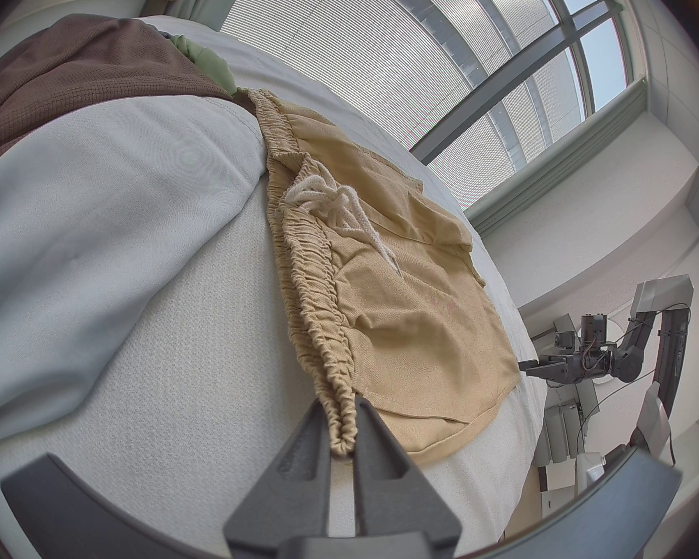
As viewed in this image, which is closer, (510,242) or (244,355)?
(244,355)

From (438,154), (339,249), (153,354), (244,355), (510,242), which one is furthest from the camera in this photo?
(510,242)

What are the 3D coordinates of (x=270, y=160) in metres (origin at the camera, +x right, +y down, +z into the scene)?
(-0.059, -0.092, 0.146)

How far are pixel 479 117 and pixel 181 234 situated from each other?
1.665 metres

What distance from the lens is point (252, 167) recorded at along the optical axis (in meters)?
0.136

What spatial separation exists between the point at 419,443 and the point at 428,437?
14mm

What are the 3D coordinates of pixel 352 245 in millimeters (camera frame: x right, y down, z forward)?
(2, -23, 142)

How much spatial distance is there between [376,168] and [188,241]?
195 mm

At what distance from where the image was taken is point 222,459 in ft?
0.190

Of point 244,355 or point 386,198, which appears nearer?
point 244,355

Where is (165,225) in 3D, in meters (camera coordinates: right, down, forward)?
(-0.083, -0.026, 0.076)

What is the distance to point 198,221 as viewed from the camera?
0.094 m

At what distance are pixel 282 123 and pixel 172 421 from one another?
0.220 m

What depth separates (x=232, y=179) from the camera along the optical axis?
11.6cm

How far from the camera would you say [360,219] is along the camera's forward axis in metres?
0.151

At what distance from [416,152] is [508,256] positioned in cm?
125.7

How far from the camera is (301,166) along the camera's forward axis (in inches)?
5.75

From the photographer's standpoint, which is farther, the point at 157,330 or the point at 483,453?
the point at 483,453

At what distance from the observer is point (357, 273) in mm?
133

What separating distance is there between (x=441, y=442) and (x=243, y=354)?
0.500 feet

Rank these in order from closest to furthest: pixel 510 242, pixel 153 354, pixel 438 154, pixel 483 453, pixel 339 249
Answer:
pixel 153 354
pixel 339 249
pixel 483 453
pixel 438 154
pixel 510 242

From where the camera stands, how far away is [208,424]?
2.47 inches

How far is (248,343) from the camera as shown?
3.68 inches
